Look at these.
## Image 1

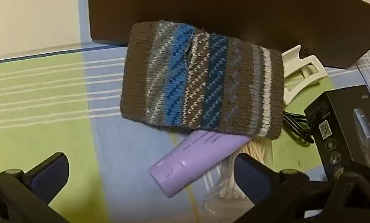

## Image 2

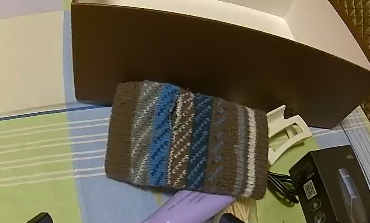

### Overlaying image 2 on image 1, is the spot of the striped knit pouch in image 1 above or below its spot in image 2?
above

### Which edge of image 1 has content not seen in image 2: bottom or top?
bottom

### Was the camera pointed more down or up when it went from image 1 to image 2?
up

